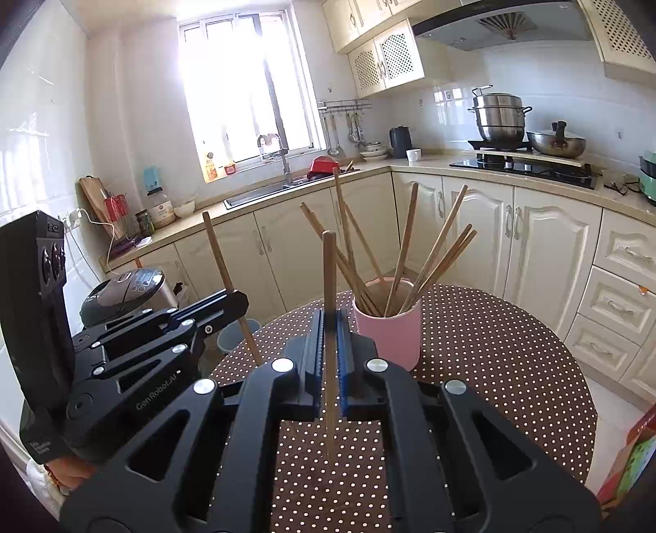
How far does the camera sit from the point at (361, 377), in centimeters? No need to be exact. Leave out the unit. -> 8
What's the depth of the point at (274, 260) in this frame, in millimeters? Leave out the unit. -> 1321
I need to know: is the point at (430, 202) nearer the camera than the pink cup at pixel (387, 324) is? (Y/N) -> N
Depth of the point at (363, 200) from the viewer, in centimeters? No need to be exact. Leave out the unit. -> 146
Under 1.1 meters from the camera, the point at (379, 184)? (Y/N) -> N
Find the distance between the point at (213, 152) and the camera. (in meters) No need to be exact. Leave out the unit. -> 1.55
